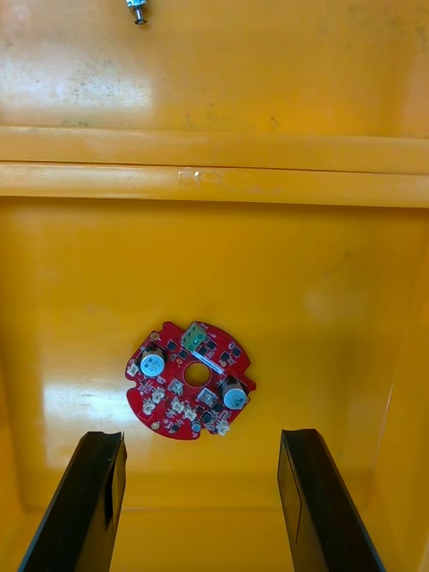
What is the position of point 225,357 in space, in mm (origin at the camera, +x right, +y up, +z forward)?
(14, -58, 253)

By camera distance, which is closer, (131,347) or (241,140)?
(241,140)

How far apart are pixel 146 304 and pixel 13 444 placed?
6.51 inches

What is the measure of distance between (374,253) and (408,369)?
92 millimetres

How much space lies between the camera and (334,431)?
28.2 cm

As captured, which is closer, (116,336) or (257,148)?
(257,148)

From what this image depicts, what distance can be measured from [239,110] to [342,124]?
2.52 inches

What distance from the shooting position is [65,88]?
8.08 inches

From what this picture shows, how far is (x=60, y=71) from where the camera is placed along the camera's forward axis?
20.2cm

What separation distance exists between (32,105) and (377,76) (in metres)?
0.206

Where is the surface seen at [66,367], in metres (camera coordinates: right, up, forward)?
(-0.103, -0.067, 0.259)

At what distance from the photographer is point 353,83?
0.208 m

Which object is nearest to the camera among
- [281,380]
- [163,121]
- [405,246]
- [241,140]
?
[241,140]

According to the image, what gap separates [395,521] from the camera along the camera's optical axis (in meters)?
0.274

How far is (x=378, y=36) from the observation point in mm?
201

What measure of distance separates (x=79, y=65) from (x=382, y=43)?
176 mm

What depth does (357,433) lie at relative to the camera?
0.283 metres

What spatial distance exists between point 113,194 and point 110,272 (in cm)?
8.5

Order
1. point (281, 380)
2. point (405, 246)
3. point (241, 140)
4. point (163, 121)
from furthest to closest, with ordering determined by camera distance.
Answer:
1. point (281, 380)
2. point (405, 246)
3. point (163, 121)
4. point (241, 140)

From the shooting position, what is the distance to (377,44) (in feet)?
0.663

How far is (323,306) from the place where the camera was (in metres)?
0.249

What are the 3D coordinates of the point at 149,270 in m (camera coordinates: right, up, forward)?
(-0.038, 0.005, 0.238)
